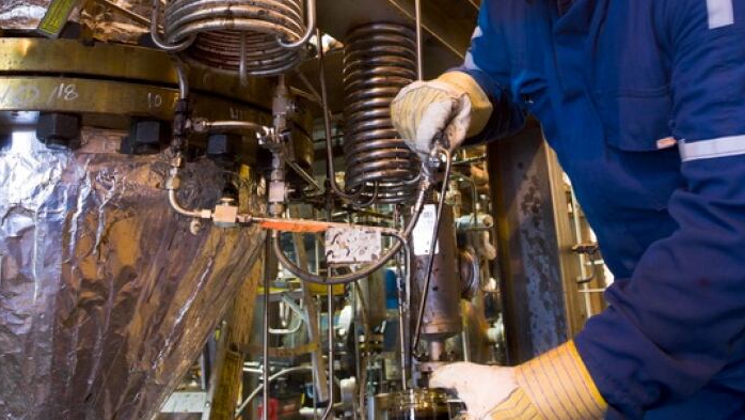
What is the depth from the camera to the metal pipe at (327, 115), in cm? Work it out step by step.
Edge pixels: (314, 37), (367, 210)
Physical span parallel to the image plane ≈ 32.3 cm
Span in the image = √((367 − 314)² + (210 − 37)²) = 181 px
Focal length ≈ 700 px
Depth = focal length × physical span ÷ span in the image = 700 × 32.3 ÷ 181 = 124.9 cm
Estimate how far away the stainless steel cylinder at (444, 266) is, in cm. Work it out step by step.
Edge pixels: (428, 204), (428, 342)
Physical span parallel to the image plane ≈ 28.5 cm
Span in the image = 342 − 204 = 138 px
Depth = focal length × physical span ÷ span in the image = 700 × 28.5 ÷ 138 = 144.6 cm
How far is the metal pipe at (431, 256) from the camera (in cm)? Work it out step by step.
Edge pixels: (448, 151), (414, 359)
Physical span parallel to the image plane ≈ 29.0 cm
Span in the image = √((448 − 414)² + (359 − 151)²) = 211 px
Depth = focal length × physical span ÷ span in the image = 700 × 29.0 ÷ 211 = 96.2 cm
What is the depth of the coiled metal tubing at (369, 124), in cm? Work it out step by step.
Edge pixels: (380, 22), (380, 201)
Physical span parallel to the image plane ≈ 35.7 cm
Span in the image = 201 − 22 = 179 px
Depth = focal length × physical span ÷ span in the image = 700 × 35.7 ÷ 179 = 139.6 cm
